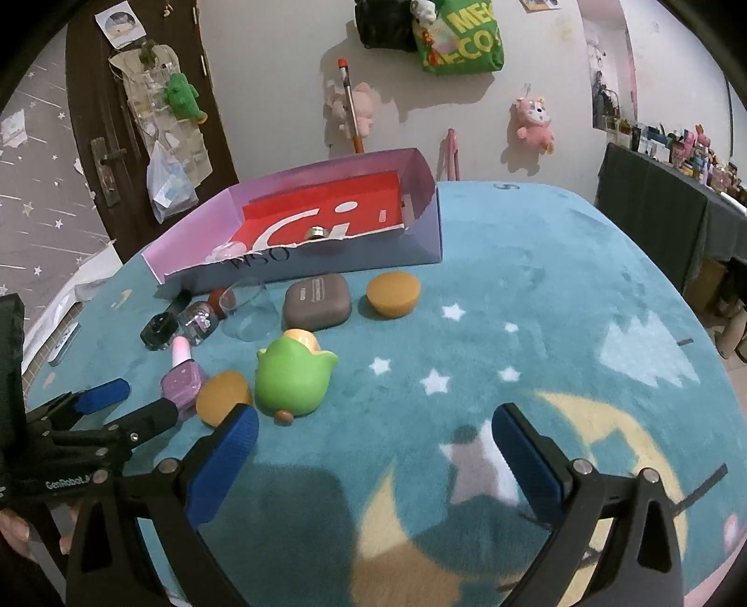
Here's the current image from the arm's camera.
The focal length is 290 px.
Estimate the grey case's real width, not how big it looks in the image. In cm, please. Answer in JSON.
Answer: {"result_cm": 4.9}
Between the box at (408, 239) and the green toy at (292, 378), which is nearer the lens? Answer in JSON.
Answer: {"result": "green toy"}
Based on this photo, what's the distance between the grey case at (317, 302) and the green toy at (292, 378)? In cm, please. Answer in JSON.
Answer: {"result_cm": 7.2}
Distance of the grey case from the lens? In cm, please. Answer in JSON.
Answer: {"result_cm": 19.5}
